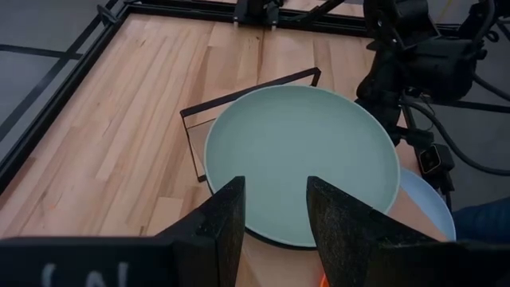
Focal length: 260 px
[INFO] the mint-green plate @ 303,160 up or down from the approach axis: down
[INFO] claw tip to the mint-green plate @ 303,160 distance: 0.18 m
